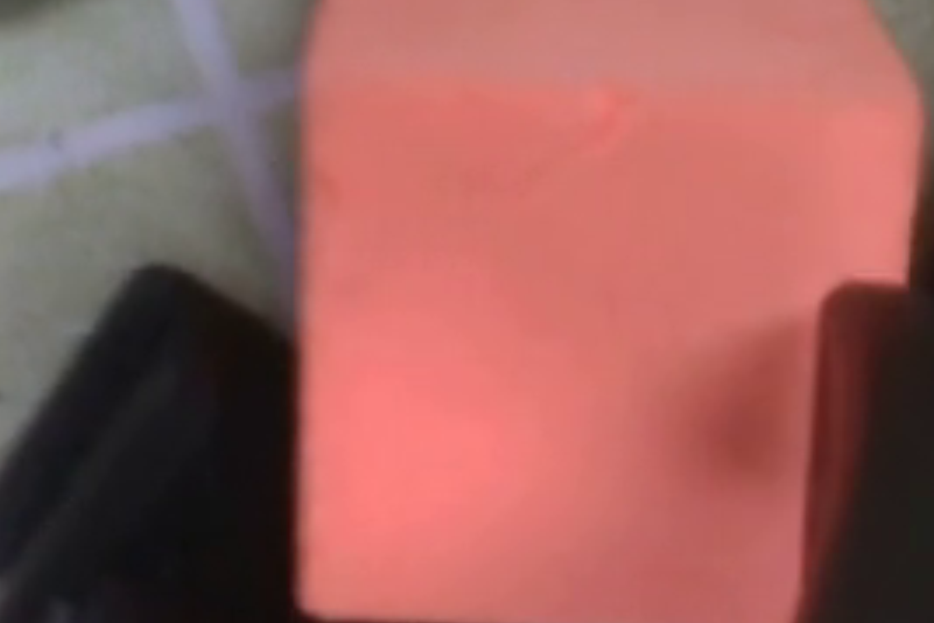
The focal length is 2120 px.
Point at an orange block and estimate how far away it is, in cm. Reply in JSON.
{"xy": [606, 148], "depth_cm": 11.8}
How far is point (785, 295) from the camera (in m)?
0.121
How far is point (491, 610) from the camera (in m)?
0.126
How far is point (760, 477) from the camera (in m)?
0.124
